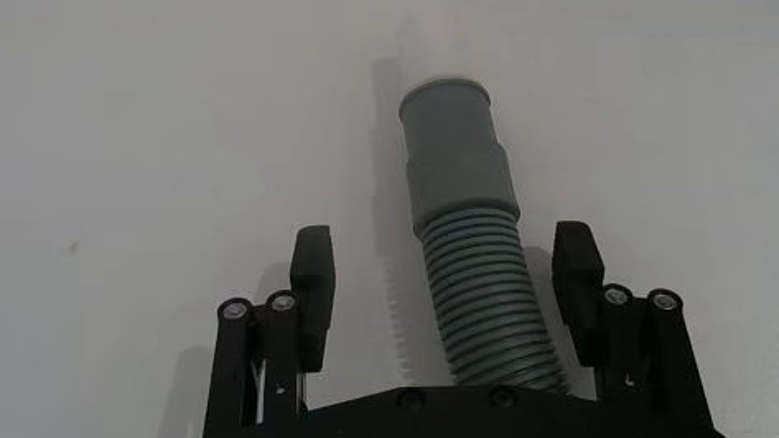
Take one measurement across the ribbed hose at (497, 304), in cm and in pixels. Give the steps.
True span ~ 2.5 cm
Endpoints: (438, 323), (534, 293)
Apparent span = sqrt((534 - 438)**2 + (323 - 293)**2) = 101 px
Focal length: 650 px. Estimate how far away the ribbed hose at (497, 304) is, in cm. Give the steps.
Distance = focal length * true span / apparent span = 650 * 2.5 / 101 = 16.1 cm
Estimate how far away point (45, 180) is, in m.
0.216
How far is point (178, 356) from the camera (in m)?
0.185
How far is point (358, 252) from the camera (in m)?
0.192
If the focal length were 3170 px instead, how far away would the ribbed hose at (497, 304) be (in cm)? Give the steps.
Distance = focal length * true span / apparent span = 3170 * 2.5 / 101 = 78.5 cm
